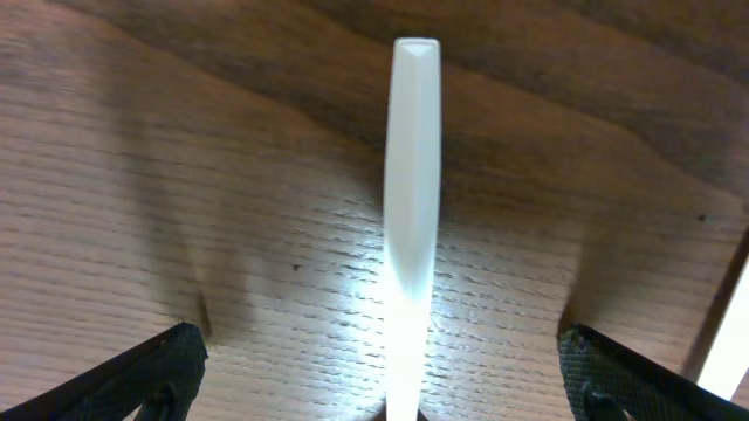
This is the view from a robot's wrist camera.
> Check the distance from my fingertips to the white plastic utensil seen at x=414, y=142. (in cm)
5.2 centimeters
